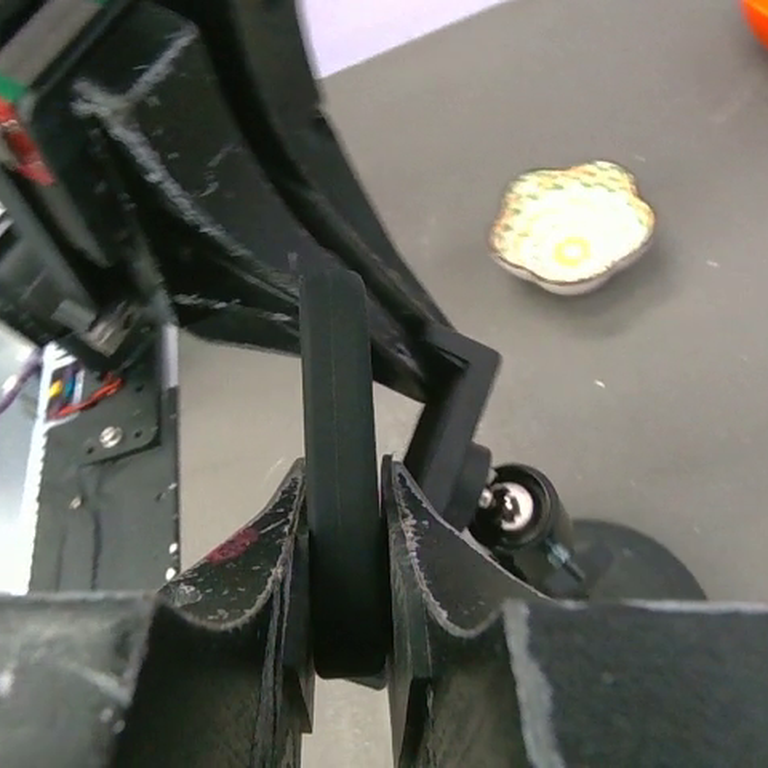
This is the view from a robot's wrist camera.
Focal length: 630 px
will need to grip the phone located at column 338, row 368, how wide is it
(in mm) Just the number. 12
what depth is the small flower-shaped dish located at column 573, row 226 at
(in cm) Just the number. 41.7
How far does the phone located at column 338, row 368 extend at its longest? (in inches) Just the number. 2.8
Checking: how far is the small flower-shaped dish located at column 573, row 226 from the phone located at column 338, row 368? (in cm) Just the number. 35.5
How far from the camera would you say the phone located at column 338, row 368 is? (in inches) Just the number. 4.3
